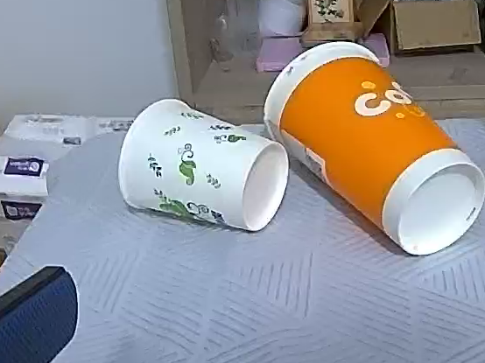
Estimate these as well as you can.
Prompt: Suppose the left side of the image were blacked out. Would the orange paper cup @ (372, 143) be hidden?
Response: no

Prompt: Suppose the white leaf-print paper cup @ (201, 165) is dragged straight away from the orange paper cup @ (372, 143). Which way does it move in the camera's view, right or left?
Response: left

